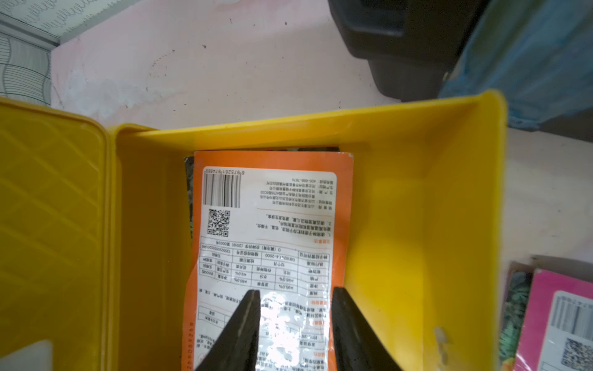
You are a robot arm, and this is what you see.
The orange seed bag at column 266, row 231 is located 1.9 inches from the end effector's fingertips.
